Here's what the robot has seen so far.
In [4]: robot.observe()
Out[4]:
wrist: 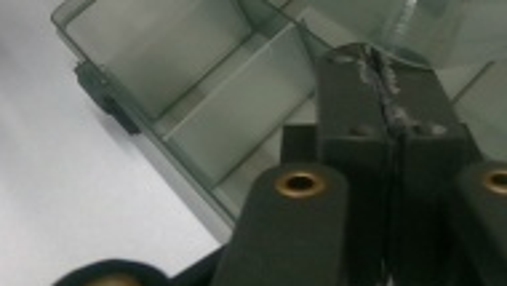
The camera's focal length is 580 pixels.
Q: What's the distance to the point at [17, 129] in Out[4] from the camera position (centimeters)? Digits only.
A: 29.5
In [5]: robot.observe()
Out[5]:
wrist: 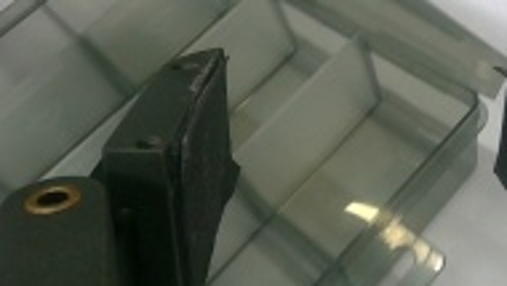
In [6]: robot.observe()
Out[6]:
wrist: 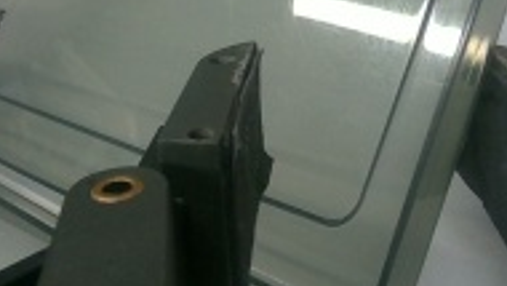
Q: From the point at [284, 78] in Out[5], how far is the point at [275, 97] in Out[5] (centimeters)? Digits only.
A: 1.0
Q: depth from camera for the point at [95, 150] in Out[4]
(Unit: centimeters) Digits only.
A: 27.1
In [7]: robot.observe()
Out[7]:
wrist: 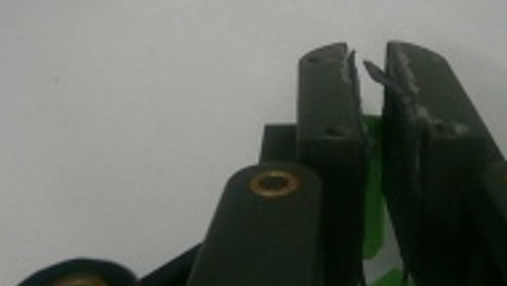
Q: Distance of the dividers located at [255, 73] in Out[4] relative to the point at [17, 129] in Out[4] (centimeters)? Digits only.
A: 14.2
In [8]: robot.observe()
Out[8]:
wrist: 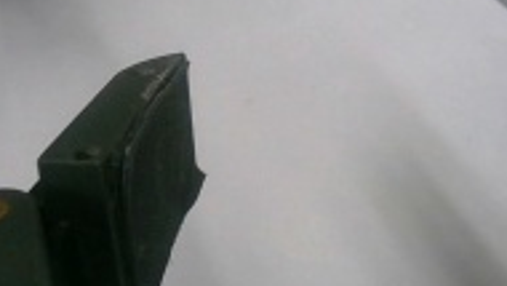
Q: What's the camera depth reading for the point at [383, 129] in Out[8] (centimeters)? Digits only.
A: 16.6
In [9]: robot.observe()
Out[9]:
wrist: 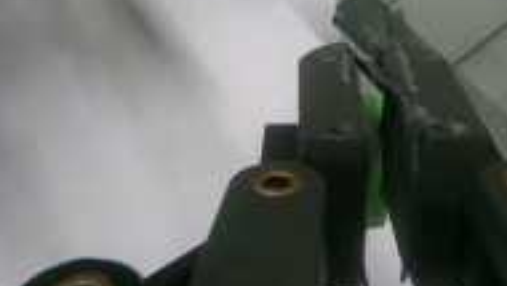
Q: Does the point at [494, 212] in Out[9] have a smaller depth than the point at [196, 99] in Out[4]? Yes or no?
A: yes
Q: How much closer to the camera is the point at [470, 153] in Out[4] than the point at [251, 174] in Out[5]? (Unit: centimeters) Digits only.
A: 10.9
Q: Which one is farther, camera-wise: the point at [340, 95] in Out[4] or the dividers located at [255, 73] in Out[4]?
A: dividers located at [255, 73] in Out[4]
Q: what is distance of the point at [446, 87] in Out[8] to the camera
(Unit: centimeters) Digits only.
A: 16.6
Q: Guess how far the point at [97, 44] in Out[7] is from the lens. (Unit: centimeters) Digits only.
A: 15.4
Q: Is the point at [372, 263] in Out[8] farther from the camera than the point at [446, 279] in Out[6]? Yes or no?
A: yes
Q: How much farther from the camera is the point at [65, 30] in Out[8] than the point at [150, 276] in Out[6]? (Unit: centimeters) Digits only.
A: 18.7
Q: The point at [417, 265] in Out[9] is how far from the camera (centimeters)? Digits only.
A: 8.3
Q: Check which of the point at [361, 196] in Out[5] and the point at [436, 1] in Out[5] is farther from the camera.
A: point at [436, 1] in Out[5]
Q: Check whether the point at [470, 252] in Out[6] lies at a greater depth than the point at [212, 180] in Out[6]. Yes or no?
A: yes
